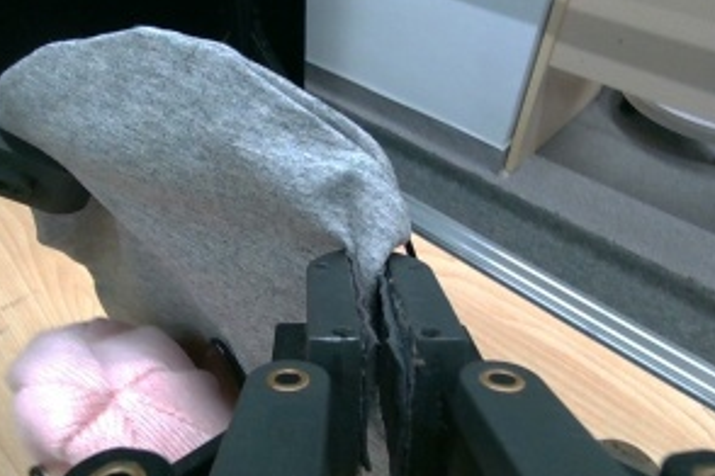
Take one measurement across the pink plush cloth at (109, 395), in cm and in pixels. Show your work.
Real size ≈ 5.7 cm
Edges: (15, 414), (211, 375)
Size in the image = √((211 − 15)² + (414 − 375)²) = 200 px
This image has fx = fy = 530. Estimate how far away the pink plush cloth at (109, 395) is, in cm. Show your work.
Distance from the camera = focal length × real size ÷ size in the image = 530 × 5.7 ÷ 200 = 15.1 cm
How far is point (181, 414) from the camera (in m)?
0.151
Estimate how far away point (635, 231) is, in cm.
129.7
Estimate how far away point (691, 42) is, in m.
1.029
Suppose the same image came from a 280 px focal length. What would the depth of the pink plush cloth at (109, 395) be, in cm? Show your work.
Distance from the camera = focal length × real size ÷ size in the image = 280 × 5.7 ÷ 200 = 8.0 cm
